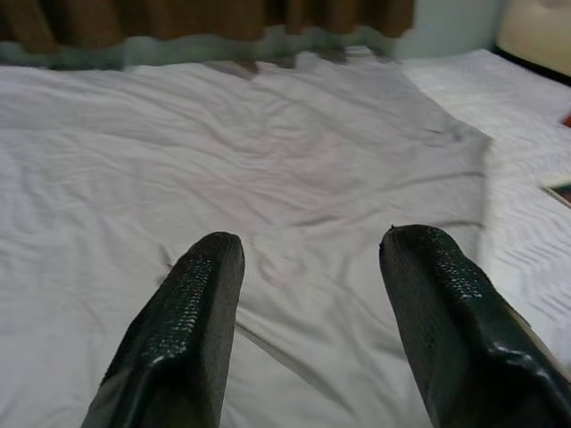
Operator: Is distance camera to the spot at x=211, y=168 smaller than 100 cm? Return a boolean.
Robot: true
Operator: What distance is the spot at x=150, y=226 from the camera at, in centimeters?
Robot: 51.3
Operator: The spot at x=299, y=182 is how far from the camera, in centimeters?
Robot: 60.7
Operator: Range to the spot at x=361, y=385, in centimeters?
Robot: 32.6
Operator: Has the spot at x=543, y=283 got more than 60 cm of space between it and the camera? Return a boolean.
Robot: false
